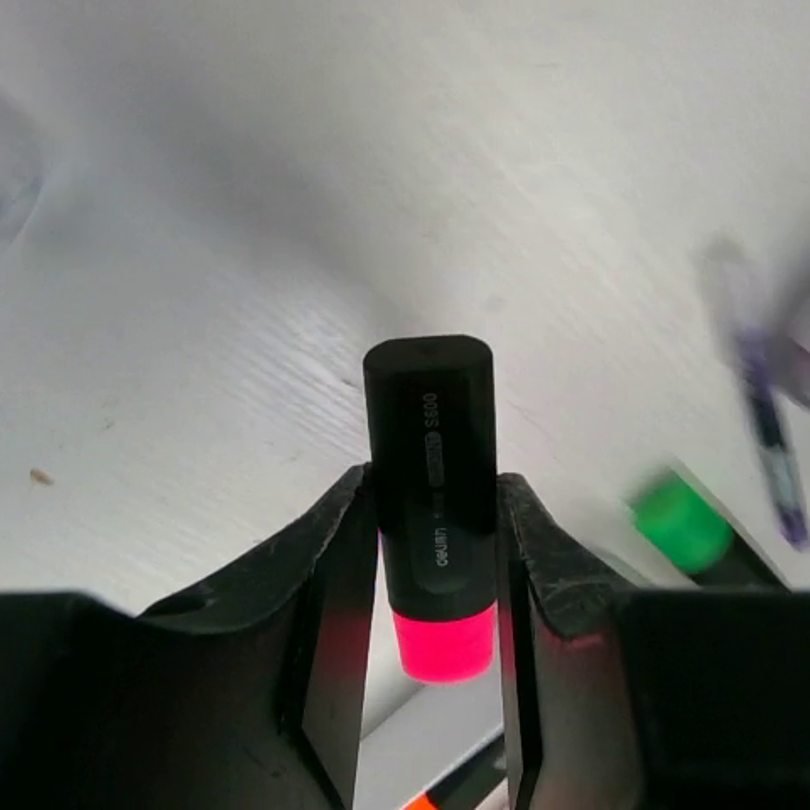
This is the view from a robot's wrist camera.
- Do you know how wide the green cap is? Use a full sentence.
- The span of the green cap from edge to edge is 1.1 inches.
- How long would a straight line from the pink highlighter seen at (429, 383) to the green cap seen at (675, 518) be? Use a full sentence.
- A straight line from the pink highlighter seen at (429, 383) to the green cap seen at (675, 518) would be 6.8 inches long.
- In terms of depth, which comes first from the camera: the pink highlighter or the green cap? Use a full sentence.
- Between the pink highlighter and the green cap, the one that comes first in depth is the pink highlighter.
